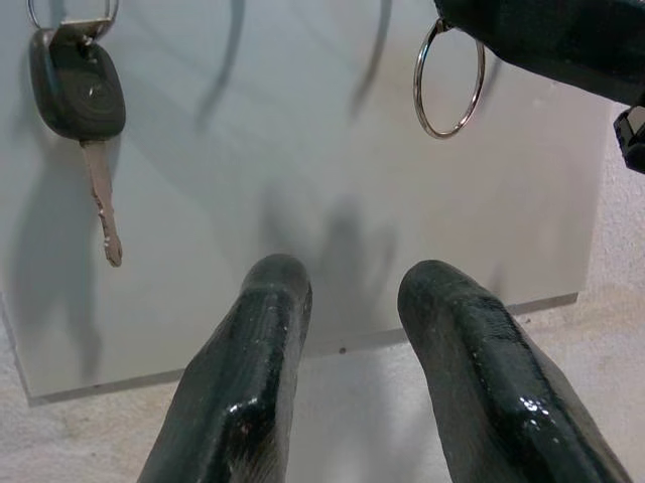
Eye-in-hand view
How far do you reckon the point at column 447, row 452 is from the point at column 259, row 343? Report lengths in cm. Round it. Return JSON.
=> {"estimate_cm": 4}
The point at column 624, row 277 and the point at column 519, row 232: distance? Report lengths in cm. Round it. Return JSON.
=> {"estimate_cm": 10}
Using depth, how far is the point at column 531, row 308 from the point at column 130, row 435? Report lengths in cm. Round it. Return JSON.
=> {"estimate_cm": 22}
